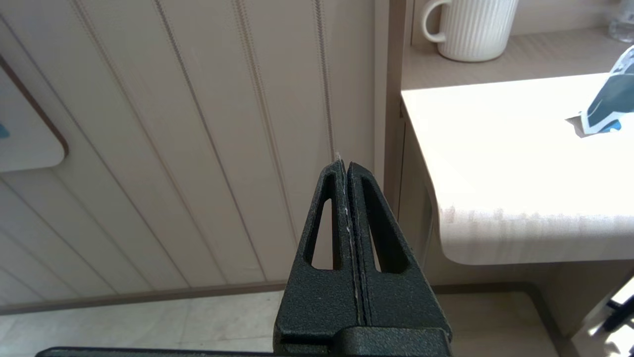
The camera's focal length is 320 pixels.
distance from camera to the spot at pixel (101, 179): 0.761 metres
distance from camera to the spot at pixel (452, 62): 0.430 metres
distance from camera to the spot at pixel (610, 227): 0.250 metres
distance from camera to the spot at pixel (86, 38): 0.540 metres
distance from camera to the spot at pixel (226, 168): 0.748 metres
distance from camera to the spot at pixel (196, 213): 0.853 metres
